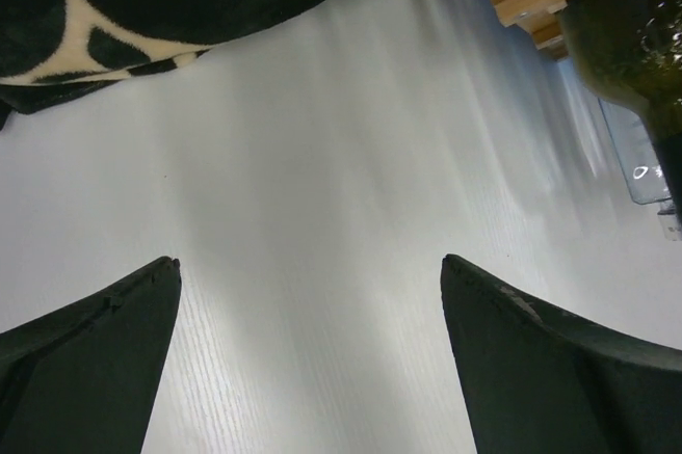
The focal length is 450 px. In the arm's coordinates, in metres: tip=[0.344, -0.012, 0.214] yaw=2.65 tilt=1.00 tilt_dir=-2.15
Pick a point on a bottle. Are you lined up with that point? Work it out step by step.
Bottle: at (651, 25)
Spot straight below the gripper: (277, 258)
Gap right in the picture ≈ 0.176 m
Gap up in the picture ≈ 0.114 m
Picture right, in the arm's axes = (cos(yaw), sin(yaw)) = (cos(2.65), sin(2.65)) = (-0.882, 0.472)
Picture up, in the arm's axes = (-sin(yaw), cos(yaw)) = (-0.472, -0.882)
Move = gap right × picture right + gap up × picture up = 0.176 × (-0.882, 0.472) + 0.114 × (-0.472, -0.882) = (-0.209, -0.017) m
Target = tip + move = (0.344, -0.012) + (-0.209, -0.017) = (0.135, -0.029) m
Distance to move = √((-0.209)² + (-0.017)²) = 0.210 m
Lined up (within 0.02 m)? 0.210 ≥ 0.02, so no
